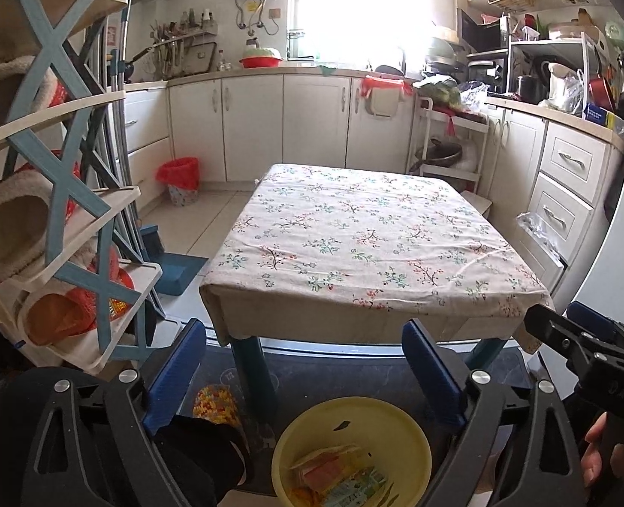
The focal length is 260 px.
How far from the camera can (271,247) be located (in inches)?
14.12

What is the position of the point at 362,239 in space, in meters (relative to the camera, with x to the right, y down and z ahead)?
(0.076, -0.021, 0.392)

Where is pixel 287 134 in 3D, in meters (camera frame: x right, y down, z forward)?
(-0.136, -0.683, 1.401)

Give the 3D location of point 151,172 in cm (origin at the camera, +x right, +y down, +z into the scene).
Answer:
(-92.8, -47.0, 127.4)

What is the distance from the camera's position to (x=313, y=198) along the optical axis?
0.515 metres

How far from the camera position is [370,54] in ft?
4.774

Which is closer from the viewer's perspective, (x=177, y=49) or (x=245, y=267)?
(x=245, y=267)

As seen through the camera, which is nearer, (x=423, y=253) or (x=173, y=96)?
(x=423, y=253)

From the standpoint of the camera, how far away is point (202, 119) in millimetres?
1346

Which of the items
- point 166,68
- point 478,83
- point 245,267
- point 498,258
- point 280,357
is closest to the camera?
point 245,267

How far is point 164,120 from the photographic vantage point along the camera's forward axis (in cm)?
129.3

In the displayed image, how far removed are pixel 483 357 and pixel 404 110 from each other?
1.322m

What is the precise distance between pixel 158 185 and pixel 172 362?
1.627 meters

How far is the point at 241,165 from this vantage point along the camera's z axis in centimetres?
152.3

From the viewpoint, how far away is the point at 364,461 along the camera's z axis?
0.389 m

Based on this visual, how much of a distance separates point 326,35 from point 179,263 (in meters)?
1.836

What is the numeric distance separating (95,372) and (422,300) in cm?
45.1

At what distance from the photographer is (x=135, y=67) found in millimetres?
1321

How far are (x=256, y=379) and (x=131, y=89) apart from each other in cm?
142.0

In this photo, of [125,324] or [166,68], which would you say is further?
[166,68]

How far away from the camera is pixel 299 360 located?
0.681 meters

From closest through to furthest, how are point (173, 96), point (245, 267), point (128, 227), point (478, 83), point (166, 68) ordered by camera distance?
point (245, 267) → point (128, 227) → point (478, 83) → point (173, 96) → point (166, 68)

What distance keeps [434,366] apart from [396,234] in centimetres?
35.4
